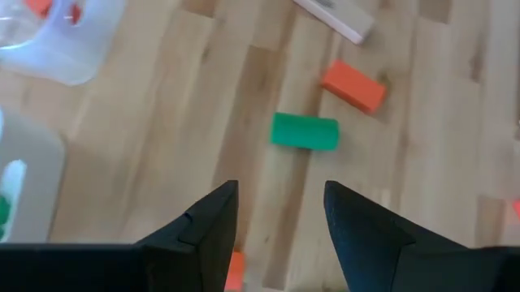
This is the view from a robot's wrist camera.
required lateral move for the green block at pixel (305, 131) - Right
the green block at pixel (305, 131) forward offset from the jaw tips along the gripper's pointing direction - 13.6 cm
